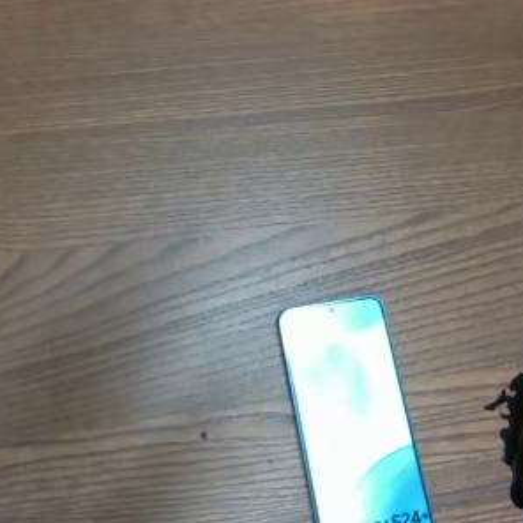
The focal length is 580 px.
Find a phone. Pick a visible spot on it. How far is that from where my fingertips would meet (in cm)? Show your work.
Where the fingertips would meet: at (234, 409), depth ≈ 9.5 cm
Phone: at (354, 407), depth ≈ 38.2 cm
Ahead = object depth − fingertip depth = 38.2 − 9.5 = 28.7 cm
Right of the fingertips ≈ 7.7 cm
Down from the fingertips ≈ 10.0 cm
Total distance = √(ahead² + right² + down²) = √(28.7² + 7.7² + 10.0²) = 31.4 cm
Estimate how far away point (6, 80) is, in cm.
42.8
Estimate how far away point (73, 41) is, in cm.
44.4
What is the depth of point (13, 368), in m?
0.370
